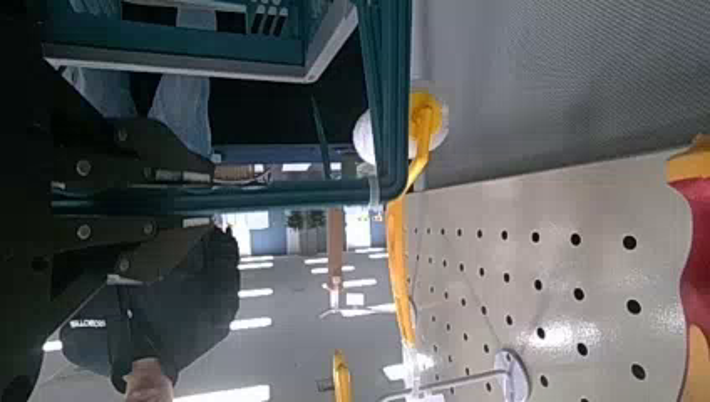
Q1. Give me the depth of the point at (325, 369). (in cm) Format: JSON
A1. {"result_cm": 367.0}

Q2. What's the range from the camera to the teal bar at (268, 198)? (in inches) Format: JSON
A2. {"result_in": 5.1}

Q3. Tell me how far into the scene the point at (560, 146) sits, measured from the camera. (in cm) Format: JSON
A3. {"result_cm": 24.2}

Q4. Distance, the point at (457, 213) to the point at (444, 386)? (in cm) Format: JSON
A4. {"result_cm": 13.5}

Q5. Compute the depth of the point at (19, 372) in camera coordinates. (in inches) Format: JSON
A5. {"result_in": 2.9}

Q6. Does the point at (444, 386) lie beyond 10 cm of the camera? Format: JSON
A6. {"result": true}

